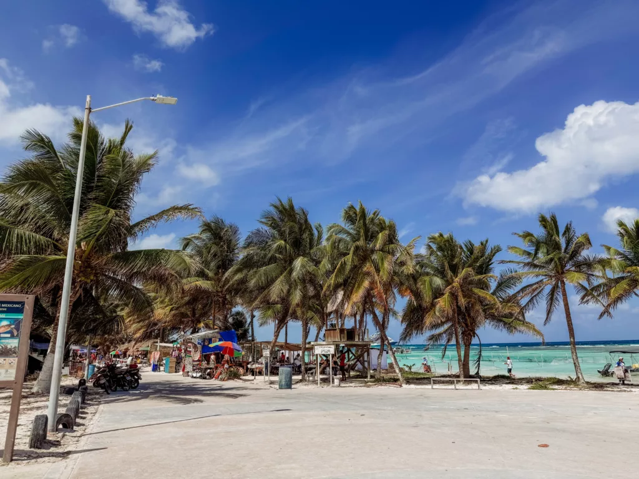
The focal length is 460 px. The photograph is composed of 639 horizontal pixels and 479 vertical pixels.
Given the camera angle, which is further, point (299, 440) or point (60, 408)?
point (60, 408)

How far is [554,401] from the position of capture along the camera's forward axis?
15.0 meters

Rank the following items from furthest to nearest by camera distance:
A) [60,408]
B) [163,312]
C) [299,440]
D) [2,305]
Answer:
[163,312], [60,408], [299,440], [2,305]

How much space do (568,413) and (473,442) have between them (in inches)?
225

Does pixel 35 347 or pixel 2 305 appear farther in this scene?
pixel 35 347

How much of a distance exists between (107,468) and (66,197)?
37.8ft

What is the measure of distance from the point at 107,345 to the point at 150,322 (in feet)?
49.0

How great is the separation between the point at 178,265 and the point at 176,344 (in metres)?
23.4

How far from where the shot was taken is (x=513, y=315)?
27328 millimetres

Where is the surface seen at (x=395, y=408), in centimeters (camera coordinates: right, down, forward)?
(222, 492, 1323)

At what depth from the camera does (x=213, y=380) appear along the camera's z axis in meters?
26.2

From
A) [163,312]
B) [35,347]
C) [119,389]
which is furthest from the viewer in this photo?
[163,312]

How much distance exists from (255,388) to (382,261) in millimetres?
8598

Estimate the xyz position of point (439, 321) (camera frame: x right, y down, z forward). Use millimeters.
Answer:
(7386, 5072, 28141)

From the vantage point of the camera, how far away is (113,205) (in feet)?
52.9

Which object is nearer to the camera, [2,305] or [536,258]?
[2,305]

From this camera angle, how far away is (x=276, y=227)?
27672 mm

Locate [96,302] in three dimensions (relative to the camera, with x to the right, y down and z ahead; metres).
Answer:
(-9.39, 2.66, 19.16)

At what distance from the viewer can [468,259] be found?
26828 mm

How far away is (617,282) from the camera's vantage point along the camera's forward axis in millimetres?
22109

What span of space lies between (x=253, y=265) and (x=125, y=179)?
1241 cm

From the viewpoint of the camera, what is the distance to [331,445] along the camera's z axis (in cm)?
795

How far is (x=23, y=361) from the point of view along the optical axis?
23.0 feet
